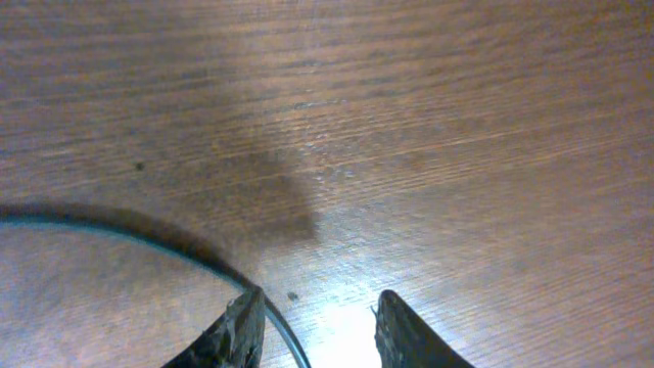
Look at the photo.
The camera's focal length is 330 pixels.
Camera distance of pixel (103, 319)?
The camera is 4.1 in from pixel (103, 319).
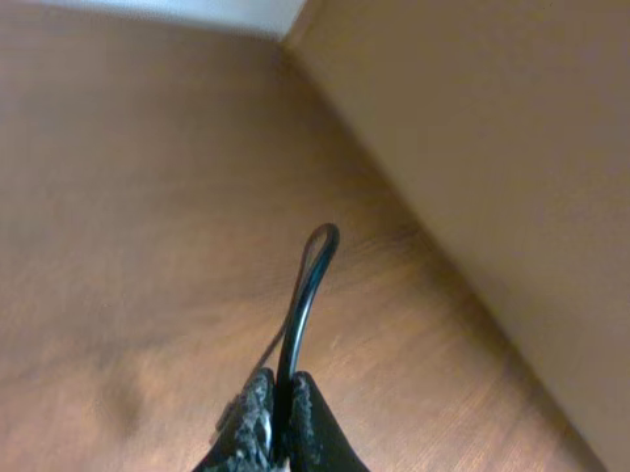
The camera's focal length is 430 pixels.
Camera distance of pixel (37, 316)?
The camera is 10.7 in from pixel (37, 316).
